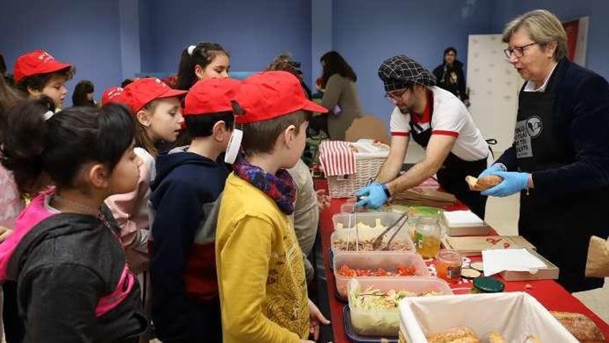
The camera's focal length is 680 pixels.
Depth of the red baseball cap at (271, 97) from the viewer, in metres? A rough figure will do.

1.79

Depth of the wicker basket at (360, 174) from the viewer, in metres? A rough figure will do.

3.02

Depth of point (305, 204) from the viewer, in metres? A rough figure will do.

2.36

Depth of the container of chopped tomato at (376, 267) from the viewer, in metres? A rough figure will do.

2.15

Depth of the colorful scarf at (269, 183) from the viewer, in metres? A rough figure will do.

1.78

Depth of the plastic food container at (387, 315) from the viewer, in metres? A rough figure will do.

1.78

